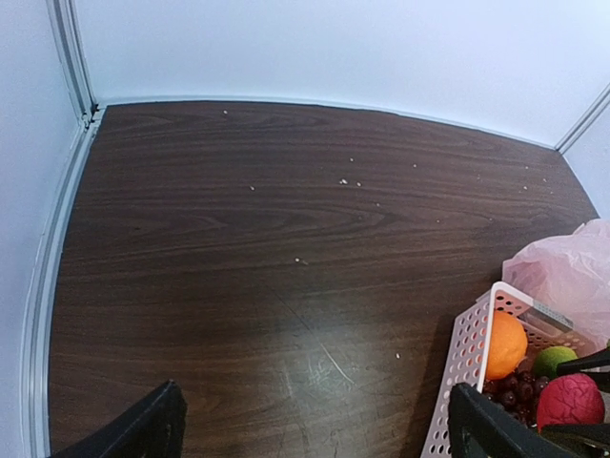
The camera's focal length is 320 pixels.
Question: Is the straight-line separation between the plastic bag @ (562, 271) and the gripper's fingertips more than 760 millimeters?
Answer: no

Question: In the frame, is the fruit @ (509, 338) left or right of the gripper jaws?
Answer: right

